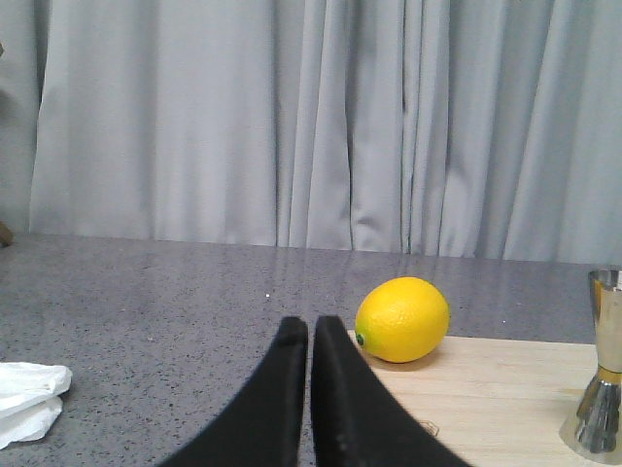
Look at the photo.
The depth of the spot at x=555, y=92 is 0.756 m.
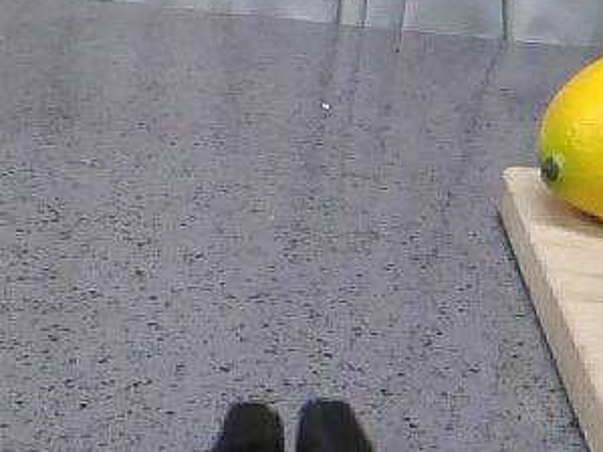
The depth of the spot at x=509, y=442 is 0.287 m.
